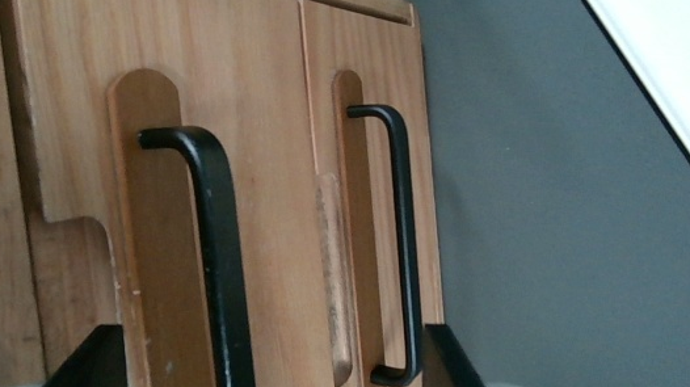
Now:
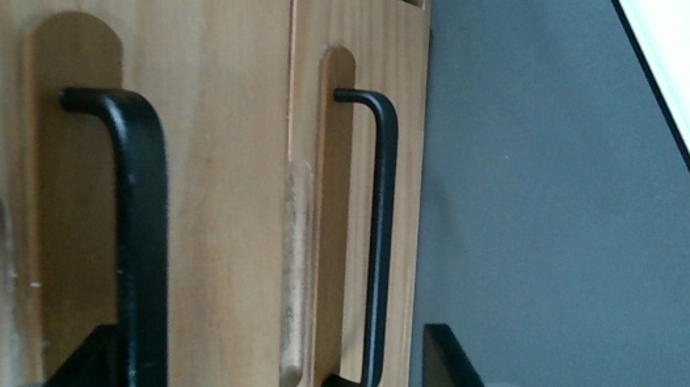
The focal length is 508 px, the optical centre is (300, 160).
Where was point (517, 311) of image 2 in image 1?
[539, 289]
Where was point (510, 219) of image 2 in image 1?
[520, 205]
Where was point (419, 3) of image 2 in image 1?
[408, 22]
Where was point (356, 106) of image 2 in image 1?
[367, 120]
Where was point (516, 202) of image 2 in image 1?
[522, 189]
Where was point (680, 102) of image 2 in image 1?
[653, 79]
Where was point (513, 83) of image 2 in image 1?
[503, 81]
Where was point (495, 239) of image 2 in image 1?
[508, 225]
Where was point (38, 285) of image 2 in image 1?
[138, 292]
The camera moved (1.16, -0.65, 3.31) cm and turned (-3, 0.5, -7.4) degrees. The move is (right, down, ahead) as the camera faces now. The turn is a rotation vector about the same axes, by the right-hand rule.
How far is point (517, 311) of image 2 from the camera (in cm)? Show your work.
Same point in image 1: (539, 289)
Lens distortion: small
Without the rotation = (539, 289) rotated by (3, -0.5, 7.4) degrees = (514, 289)
Parallax in y = 289 - 311 = -22 px
Pixels from centre = 289 - 160 = 129 px
Depth = (focal length * move down - pixels from centre * move ahead) / parallax = (508 * (-0.65) - 129 * 3.31) / (-22) = (-330.2 - 426.99) / (-22) = -757.19 / (-22) = 34.4 cm
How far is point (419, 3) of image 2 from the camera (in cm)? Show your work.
Same point in image 1: (408, 22)
Lens distortion: small
Without the rotation = (408, 22) rotated by (3, -0.5, 7.4) degrees = (424, 8)
Parallax in x = 424 - 419 = 5 px, too small to triangulate
Estimated depth ~ 35.6 cm
